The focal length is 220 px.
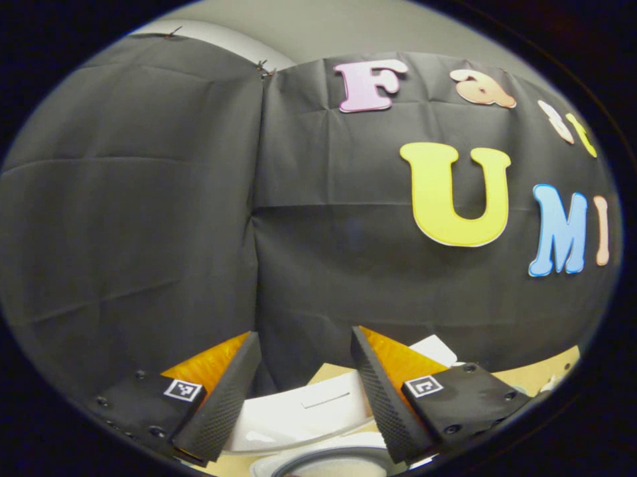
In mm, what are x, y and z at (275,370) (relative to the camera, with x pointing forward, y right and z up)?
(786, -184, -689)

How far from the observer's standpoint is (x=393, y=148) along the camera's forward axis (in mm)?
589

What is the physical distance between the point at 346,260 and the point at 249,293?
38.7 centimetres

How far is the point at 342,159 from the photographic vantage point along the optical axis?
2.147 feet

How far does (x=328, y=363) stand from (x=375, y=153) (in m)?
0.87

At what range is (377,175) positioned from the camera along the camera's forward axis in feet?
2.00

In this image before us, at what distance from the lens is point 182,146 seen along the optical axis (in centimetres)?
47.7

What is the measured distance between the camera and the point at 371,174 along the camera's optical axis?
61.7cm

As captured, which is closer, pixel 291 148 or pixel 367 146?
pixel 367 146

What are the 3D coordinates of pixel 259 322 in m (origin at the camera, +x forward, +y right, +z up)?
(0.775, -0.234, -0.388)

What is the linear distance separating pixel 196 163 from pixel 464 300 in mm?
949

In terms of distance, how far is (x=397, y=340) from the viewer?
59.7 cm

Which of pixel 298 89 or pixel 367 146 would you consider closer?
pixel 367 146

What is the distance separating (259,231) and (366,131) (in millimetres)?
565

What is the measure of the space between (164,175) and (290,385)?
3.571 ft

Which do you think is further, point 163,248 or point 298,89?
point 298,89

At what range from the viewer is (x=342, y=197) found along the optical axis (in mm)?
652

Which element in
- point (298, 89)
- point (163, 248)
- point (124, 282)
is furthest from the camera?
point (298, 89)

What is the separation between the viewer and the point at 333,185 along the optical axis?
0.67m

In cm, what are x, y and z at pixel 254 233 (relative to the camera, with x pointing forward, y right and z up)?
(77.0, -24.0, 2.2)

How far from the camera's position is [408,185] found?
57.3 cm

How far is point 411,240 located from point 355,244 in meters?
0.17

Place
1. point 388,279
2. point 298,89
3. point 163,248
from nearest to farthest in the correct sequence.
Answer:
point 163,248
point 388,279
point 298,89
